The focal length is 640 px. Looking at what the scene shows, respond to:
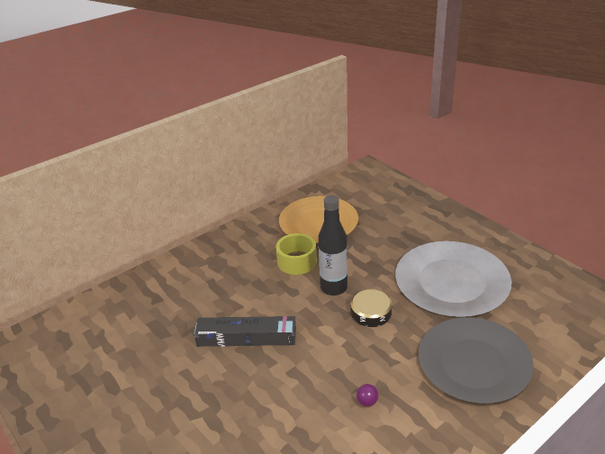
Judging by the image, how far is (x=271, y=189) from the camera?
1823 mm

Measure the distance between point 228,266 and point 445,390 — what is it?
0.587 meters

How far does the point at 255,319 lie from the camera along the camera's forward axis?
128.9cm

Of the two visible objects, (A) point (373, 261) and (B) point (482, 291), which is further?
(A) point (373, 261)

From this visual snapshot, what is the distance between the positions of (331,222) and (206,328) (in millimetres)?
324

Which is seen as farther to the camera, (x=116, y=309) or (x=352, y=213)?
(x=352, y=213)

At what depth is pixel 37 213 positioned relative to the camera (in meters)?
1.408

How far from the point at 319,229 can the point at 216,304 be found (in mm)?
337

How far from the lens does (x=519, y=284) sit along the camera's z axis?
138.4 centimetres

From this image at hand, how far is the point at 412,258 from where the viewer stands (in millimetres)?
1456

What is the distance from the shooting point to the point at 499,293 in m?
1.347

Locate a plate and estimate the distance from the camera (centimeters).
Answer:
[453,278], 140.4 centimeters

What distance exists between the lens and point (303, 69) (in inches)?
67.71

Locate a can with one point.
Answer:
(371, 308)

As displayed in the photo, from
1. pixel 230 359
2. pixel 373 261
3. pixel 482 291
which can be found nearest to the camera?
pixel 230 359

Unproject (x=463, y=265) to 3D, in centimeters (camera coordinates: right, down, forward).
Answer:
(36.5, 8.7, 143.9)

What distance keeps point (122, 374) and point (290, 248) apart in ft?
1.548

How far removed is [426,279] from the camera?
1407 millimetres

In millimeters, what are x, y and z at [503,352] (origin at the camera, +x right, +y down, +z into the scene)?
(389, 243, 1223)
